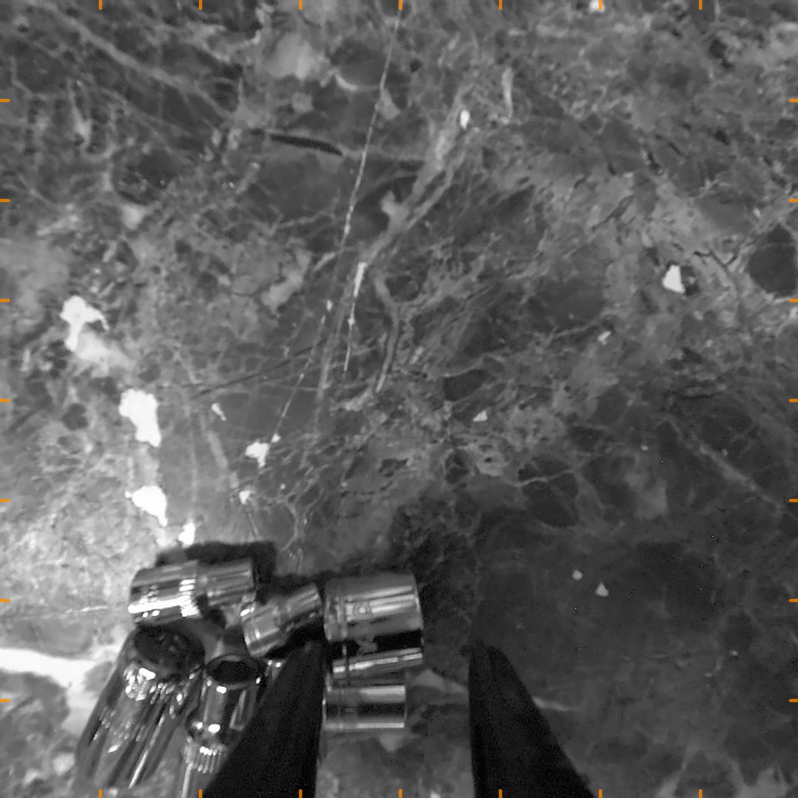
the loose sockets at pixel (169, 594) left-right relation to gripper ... left
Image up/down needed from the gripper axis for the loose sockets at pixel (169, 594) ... up
